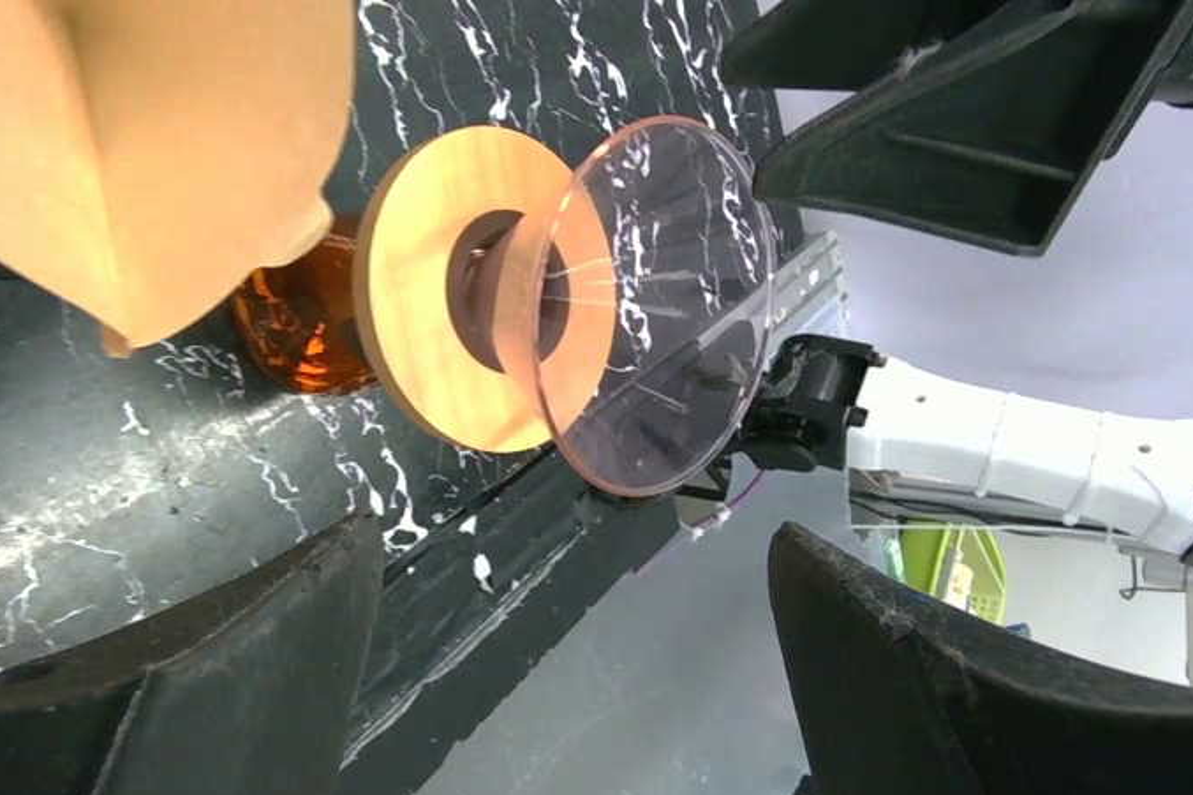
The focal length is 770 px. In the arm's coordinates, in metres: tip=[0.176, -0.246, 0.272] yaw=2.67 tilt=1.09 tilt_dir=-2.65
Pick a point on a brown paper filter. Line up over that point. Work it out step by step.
Brown paper filter: pixel (106, 133)
Going straight down, the gripper lands at: (127, 443)
Gap right in the picture ≈ -0.046 m
Gap up in the picture ≈ 0.088 m
Picture right, in the arm's axes = (cos(yaw), sin(yaw)) = (cos(2.67), sin(2.67)) = (-0.891, 0.454)
Picture up, in the arm's axes = (-sin(yaw), cos(yaw)) = (-0.454, -0.891)
Move = gap right × picture right + gap up × picture up = -0.046 × (-0.891, 0.454) + 0.088 × (-0.454, -0.891) = (0.001, -0.099) m
New position = tip + move = (0.176, -0.246) + (0.001, -0.099) = (0.177, -0.345) m
Length of the move = √(0.001² + (-0.099)²) = 0.099 m
Lined up already (within 0.02 m)? 0.099 ≥ 0.02, so no
